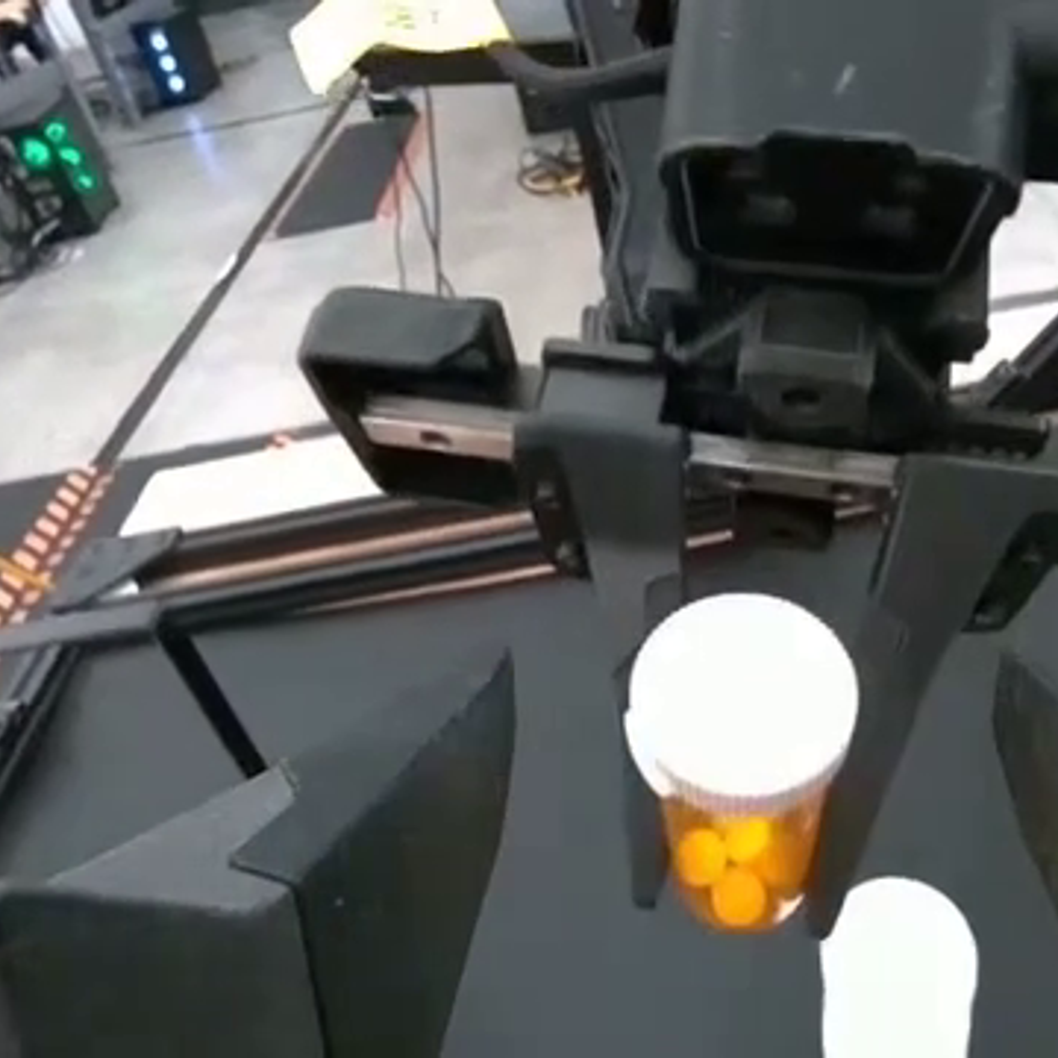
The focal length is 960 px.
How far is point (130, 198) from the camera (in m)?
4.387
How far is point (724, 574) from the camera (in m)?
0.492
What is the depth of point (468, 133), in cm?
435.5
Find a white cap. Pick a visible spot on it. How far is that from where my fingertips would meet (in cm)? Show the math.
Where the fingertips would meet: pixel (752, 705), depth ~ 11.0 cm
White cap: pixel (745, 680), depth ~ 11.0 cm
Forward = object depth - fingertip depth = 11.0 - 11.0 = 0.0 cm
Right of the fingertips ~ -0.1 cm
Down from the fingertips ~ -0.3 cm
Total distance = sqrt(forward**2 + right**2 + down**2) = sqrt(0.0**2 + (-0.1)**2 + (-0.3)**2) = 0.3 cm
